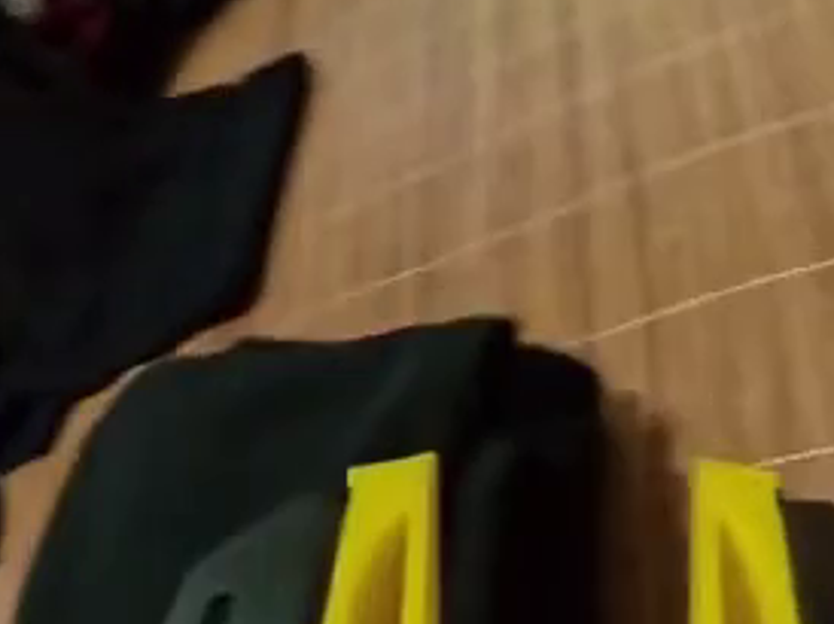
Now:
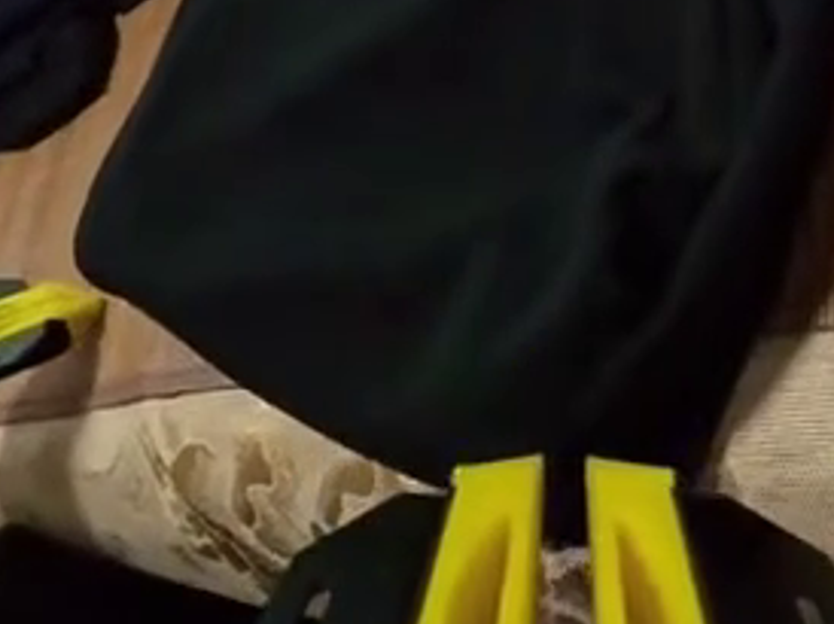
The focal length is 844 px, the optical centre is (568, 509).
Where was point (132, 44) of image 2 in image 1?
[15, 514]
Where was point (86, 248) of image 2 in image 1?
out of view
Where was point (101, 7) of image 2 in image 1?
out of view
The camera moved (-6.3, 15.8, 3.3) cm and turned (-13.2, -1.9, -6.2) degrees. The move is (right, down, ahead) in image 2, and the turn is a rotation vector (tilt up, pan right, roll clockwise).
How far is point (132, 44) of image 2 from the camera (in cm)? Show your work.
In image 1: (15, 514)
Lens distortion: too large to triangulate
Depth by eye ≈ 47.4 cm
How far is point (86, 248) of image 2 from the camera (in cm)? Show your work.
In image 1: out of view, so can't triangulate
Depth by eye ≈ 31.1 cm
